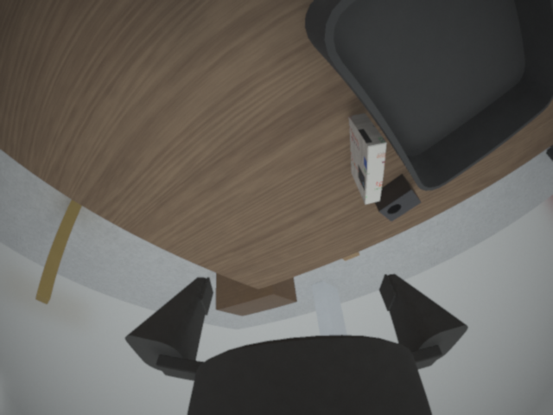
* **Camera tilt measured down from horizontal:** 39 deg
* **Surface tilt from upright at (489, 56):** 90 deg
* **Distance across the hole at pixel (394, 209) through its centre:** 0.025 m
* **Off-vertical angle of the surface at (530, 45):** 0 deg
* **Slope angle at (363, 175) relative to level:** 88 deg
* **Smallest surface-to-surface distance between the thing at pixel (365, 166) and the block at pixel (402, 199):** 0.059 m
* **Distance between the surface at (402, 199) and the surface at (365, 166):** 0.128 m
